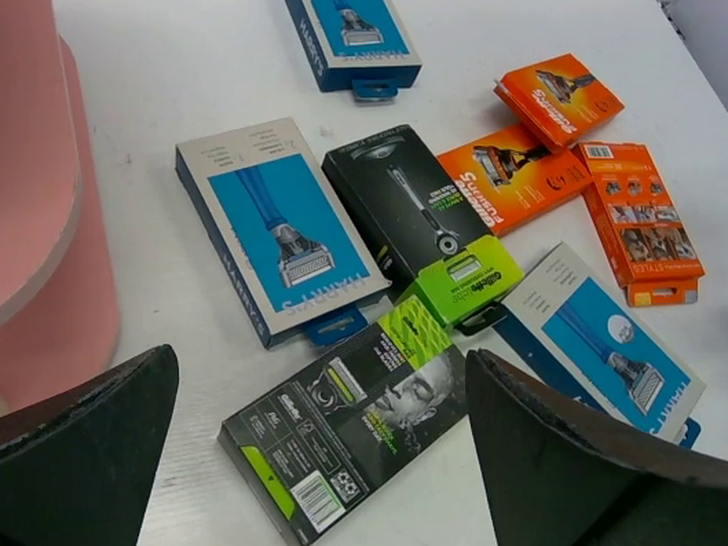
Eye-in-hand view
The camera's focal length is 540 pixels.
Which way should the orange pack at (553, 95) slide to get closer to the centre of the photo, right or left? Answer: Left.
A bar sliding in from the left side of the image would reach which one last, the blue pack at (358, 44) or the orange pack at (553, 95)? Answer: The orange pack.
Which wording, closer to or farther from, turns 'the black-lime pack at (336, 429) is ___ the lens than the orange pack at (553, 95)' into an incorrect statement? Answer: Farther from.
